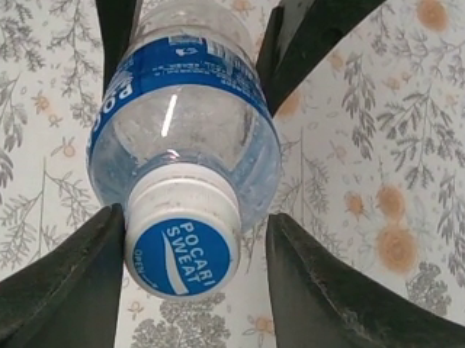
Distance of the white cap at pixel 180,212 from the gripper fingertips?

1.0 cm

